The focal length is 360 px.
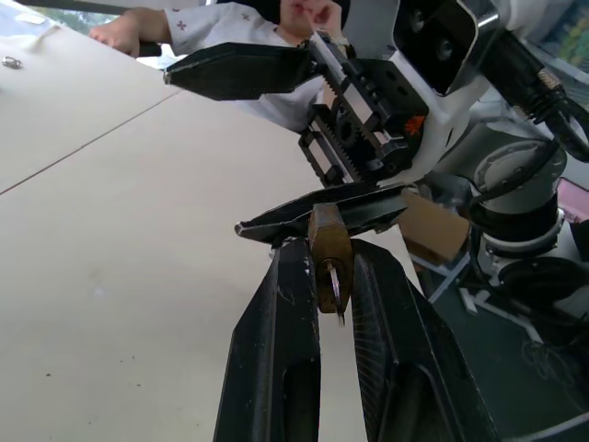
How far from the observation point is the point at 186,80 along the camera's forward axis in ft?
0.494

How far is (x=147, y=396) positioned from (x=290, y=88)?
0.593 feet

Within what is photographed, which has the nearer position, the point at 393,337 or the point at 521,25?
the point at 393,337

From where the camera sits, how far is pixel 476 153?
23.3cm

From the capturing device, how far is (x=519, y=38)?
12.5 centimetres

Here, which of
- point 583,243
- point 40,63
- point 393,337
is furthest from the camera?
point 40,63

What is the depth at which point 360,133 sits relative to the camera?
0.160 meters

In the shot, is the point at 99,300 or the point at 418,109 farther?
the point at 99,300

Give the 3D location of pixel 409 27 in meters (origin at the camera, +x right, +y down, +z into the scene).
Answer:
(0.046, -0.079, 0.144)

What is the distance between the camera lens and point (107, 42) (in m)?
0.728

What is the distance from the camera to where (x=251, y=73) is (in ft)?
0.541

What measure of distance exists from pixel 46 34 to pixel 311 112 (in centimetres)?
54.6

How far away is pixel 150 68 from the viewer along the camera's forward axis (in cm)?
61.5

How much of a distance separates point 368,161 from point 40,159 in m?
0.294

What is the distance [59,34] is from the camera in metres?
0.550

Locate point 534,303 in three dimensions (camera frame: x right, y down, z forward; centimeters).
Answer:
(20.2, 6.8, 30.2)

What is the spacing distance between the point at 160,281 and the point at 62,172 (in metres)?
0.144

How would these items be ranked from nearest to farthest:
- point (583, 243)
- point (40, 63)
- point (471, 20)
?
point (471, 20), point (583, 243), point (40, 63)

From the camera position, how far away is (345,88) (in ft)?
0.512

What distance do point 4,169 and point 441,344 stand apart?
13.51 inches

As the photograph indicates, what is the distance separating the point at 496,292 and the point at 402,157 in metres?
0.225

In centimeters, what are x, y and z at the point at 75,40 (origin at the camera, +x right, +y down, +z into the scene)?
(-34.0, -28.4, 55.6)
